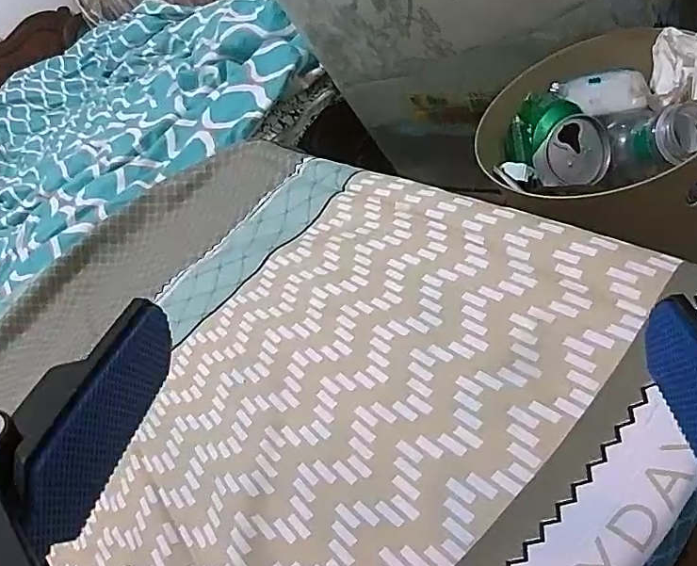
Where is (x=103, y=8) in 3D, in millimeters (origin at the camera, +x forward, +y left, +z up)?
(2248, 1147, 1164)

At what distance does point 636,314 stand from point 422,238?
6.11 inches

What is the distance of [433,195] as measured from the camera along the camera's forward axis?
380 mm

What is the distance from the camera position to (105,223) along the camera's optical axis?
25.46 inches

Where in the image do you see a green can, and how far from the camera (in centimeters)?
(559,133), 37.7 centimeters

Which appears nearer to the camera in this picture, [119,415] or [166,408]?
[119,415]

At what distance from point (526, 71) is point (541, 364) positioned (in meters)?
0.322

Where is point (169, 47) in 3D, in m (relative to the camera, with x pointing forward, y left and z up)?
(1.409, 0.493, 0.603)

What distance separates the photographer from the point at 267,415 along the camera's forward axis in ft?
1.071

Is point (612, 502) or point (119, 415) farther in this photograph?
point (612, 502)

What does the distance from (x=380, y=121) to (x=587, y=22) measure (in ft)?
1.082

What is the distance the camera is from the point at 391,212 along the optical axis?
40.7 cm

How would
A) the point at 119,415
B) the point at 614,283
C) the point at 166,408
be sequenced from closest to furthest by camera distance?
the point at 119,415
the point at 614,283
the point at 166,408

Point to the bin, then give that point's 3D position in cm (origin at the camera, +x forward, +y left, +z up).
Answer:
(607, 128), at (37.8, -18.6, 10.6)

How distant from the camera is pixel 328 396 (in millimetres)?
317

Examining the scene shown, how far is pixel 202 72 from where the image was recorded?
3.327 ft

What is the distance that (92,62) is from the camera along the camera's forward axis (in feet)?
6.418

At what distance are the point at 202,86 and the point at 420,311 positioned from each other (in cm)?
85.4

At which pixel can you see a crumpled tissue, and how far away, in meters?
[691, 67], 0.356 meters

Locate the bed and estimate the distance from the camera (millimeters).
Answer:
(371, 392), 304 millimeters

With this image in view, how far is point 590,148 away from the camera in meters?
0.380
